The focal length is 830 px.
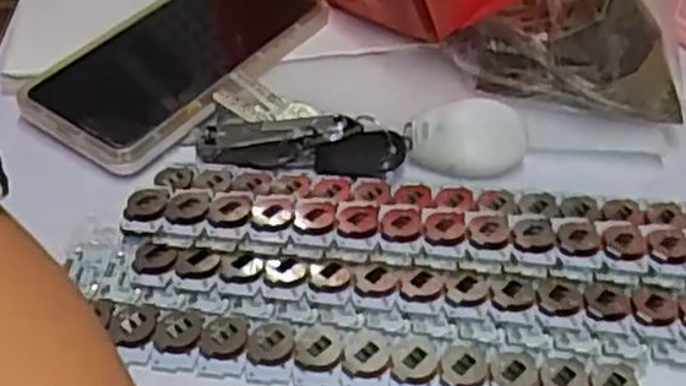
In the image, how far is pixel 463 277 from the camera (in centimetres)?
33.7

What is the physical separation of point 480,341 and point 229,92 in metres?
0.17

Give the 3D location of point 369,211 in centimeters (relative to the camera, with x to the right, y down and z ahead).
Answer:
(1.1, 0.8, 35.4)

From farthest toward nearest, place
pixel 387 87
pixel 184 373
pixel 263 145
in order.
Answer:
1. pixel 387 87
2. pixel 263 145
3. pixel 184 373

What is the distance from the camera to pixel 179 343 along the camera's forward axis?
31.8 cm

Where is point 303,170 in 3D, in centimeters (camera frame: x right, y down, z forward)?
(-1.8, -1.0, 38.5)

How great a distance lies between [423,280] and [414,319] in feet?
0.06

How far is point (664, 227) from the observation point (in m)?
0.36

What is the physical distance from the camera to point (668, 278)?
33.9 centimetres

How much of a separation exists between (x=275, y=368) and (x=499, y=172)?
0.15m

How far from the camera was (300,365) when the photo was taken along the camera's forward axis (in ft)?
1.03

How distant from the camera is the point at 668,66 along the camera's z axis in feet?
1.29

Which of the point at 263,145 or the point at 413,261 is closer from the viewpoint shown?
the point at 413,261

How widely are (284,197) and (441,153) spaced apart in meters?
0.08

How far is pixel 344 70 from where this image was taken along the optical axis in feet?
1.49

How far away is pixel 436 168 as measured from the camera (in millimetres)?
396

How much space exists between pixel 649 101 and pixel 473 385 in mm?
173

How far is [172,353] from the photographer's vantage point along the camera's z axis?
1.038ft

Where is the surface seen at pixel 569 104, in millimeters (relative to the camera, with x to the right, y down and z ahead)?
(109, -43, 408)

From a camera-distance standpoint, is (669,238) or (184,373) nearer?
(184,373)

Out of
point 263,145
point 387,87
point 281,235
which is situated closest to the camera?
point 281,235

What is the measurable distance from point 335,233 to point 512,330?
7.9 cm
